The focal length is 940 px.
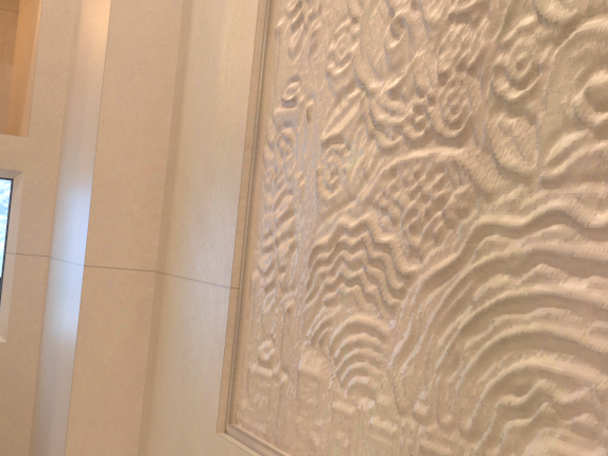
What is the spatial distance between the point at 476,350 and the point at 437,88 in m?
0.32

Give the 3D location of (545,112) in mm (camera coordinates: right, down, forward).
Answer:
(239, -114, 930)

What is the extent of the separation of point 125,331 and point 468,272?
42.0 inches

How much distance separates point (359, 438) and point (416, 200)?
12.3 inches

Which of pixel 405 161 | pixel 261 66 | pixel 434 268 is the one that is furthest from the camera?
pixel 261 66

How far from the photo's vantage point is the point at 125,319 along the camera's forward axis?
1.92m

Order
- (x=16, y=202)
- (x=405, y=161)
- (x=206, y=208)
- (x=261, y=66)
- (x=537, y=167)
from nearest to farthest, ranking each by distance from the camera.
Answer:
(x=537, y=167) → (x=405, y=161) → (x=261, y=66) → (x=206, y=208) → (x=16, y=202)

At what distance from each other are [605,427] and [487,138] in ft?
1.10

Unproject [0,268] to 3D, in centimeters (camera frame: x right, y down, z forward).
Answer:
(-71, 10, 219)

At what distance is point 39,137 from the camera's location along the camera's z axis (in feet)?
7.22

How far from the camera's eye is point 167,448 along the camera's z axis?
178 centimetres

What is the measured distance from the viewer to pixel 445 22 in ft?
3.64

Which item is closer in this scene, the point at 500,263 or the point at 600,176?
the point at 600,176

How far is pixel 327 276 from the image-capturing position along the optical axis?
131 centimetres

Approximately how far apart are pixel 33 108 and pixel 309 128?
102cm

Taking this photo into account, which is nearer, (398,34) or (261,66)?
(398,34)

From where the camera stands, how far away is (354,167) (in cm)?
127

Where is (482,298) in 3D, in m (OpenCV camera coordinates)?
(0.19, 0.07, 1.00)

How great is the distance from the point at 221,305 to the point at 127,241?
1.33 ft

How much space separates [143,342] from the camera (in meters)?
1.94

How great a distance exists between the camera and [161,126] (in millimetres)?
1945

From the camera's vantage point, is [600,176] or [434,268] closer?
[600,176]

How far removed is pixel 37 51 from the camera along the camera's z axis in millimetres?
2196
